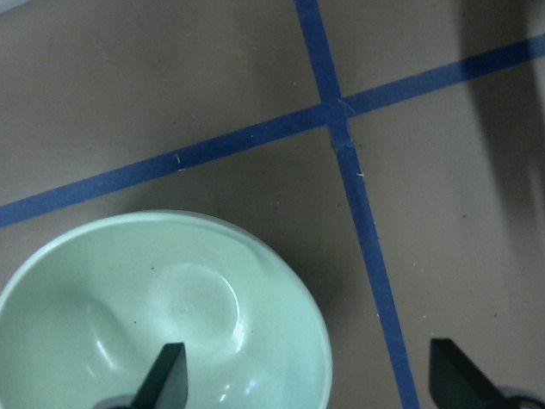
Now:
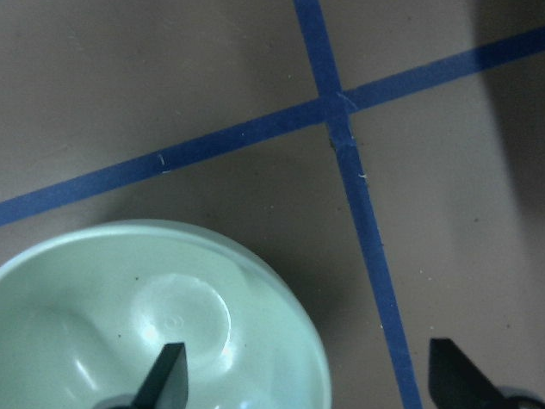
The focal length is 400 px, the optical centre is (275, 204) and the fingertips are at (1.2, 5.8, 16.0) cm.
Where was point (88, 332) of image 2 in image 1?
[107, 318]
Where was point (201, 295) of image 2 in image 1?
[212, 284]
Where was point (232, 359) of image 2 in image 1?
[239, 344]
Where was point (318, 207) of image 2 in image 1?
[320, 203]
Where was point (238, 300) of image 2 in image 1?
[247, 288]
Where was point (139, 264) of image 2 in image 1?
[155, 255]
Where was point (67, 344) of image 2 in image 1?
[88, 330]
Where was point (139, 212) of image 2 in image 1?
[157, 205]
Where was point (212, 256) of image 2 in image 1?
[223, 246]
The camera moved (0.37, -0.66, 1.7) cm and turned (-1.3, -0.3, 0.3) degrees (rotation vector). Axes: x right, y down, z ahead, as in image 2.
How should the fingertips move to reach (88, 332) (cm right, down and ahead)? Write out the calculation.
In image 1: (107, 318)
Lens distortion: small
With the camera's turn undone = (107, 318) rotated by (1.3, 0.3, -0.3) degrees = (111, 309)
Shift in x = 111 − 88 = 23 px
Pixels from centre = 111 − 275 = -164 px
Depth = (focal length × move right − pixels from centre × move ahead) / shift = (400 × 0.37 − (-164) × 1.7) / 23 = (148 − (-278.8)) / 23 = 426.8 / 23 = 18.6 cm
Right of the camera = (x − centre x) × depth / focal length = (88 − 275) × 18.6 / 400 = -8.7 cm
Down from the camera = (y − centre y) × depth / focal length = (332 − 204) × 18.6 / 400 = 6.0 cm
From the fingertips = (right, down, depth) − fingertips = (-8.7, 6.0, 18.6) − (1.2, 5.8, 16.0) = (-9.9, 0.2, 2.6) cm
Would closing now pinch that exact spot? no
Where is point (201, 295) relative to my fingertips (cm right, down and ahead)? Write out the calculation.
In image 1: (212, 284)
Lens distortion: small
With the camera's turn undone = (212, 284) rotated by (1.3, 0.3, -0.3) degrees = (215, 275)
Shift in y = 275 − 295 = -20 px
Pixels from centre = 275 − 204 = 71 px
Depth = (focal length × move down − pixels from centre × move ahead) / shift = (400 × (-0.66) − 71 × 1.7) / (-20) = (-264 − 120.7) / (-20) = -384.7 / (-20) = 19.2 cm
Right of the camera = (x − centre x) × depth / focal length = (201 − 275) × 19.2 / 400 = -3.6 cm
Down from the camera = (y − centre y) × depth / focal length = (295 − 204) × 19.2 / 400 = 4.4 cm
From the fingertips = (right, down, depth) − fingertips = (-3.6, 4.4, 19.2) − (1.2, 5.8, 16.0) = (-4.8, -1.4, 3.2) cm
Would closing now pinch that exact spot? no
